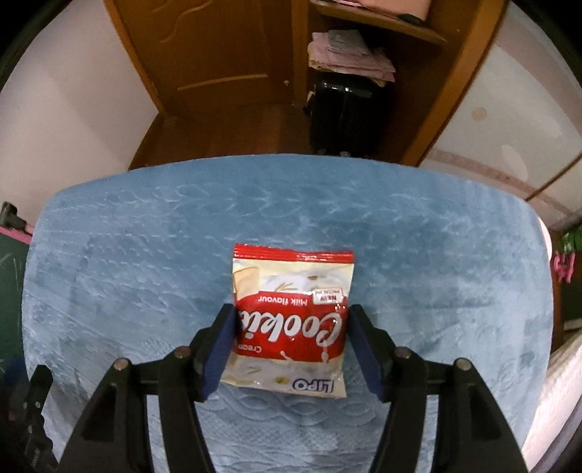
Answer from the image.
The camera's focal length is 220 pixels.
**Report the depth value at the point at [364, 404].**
0.102 m.

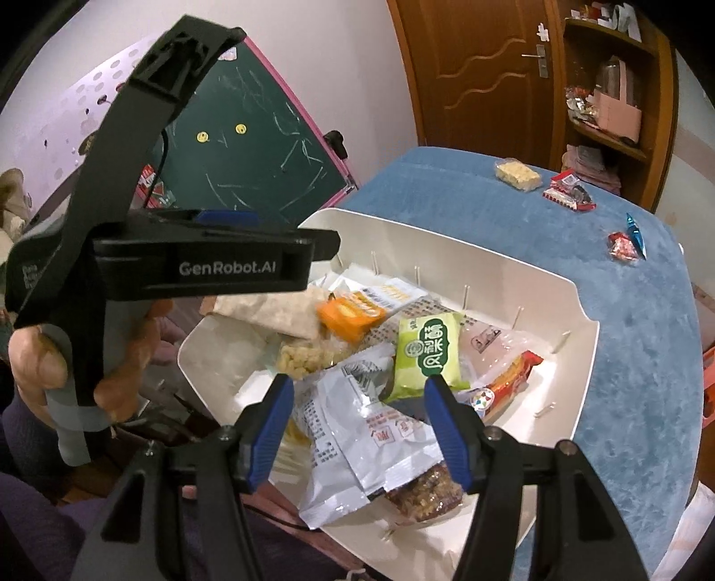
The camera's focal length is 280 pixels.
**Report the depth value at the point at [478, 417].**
0.082 m.

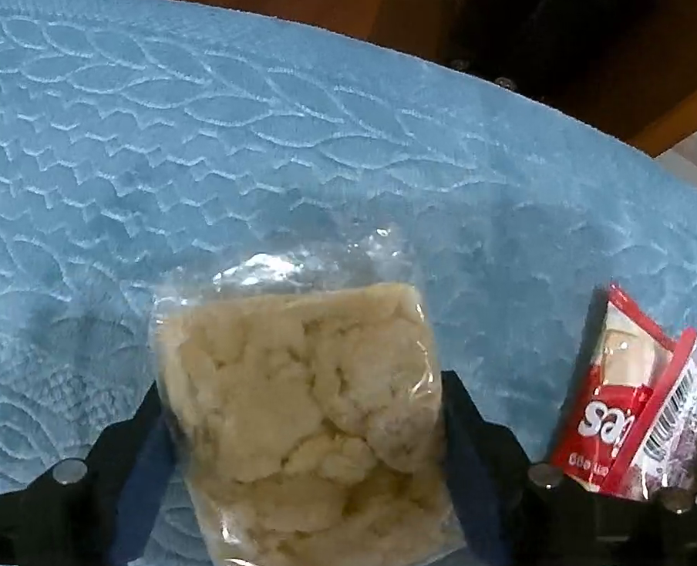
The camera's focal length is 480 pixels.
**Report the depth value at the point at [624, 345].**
0.130 m.

